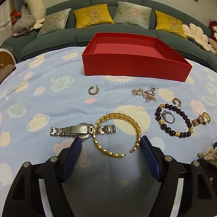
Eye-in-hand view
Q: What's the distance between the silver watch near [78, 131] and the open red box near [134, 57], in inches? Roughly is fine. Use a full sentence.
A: distance from the silver watch near [78, 131] to the open red box near [134, 57] is roughly 6 inches
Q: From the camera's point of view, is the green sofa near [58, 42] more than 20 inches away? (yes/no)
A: Yes
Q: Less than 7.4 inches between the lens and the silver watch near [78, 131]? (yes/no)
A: Yes
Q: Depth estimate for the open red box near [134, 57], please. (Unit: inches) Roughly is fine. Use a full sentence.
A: The camera is separated from the open red box near [134, 57] by 7 inches.
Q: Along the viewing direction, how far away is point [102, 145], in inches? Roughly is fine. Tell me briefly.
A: The scene depth at point [102, 145] is 5 inches.
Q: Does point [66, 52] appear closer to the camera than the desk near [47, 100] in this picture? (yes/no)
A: No
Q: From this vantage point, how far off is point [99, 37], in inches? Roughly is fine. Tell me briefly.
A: Point [99, 37] sits 13 inches from the camera.
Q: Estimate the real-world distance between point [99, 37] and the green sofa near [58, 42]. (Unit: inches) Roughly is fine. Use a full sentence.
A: Measured point to point, point [99, 37] and the green sofa near [58, 42] are 26 inches apart.
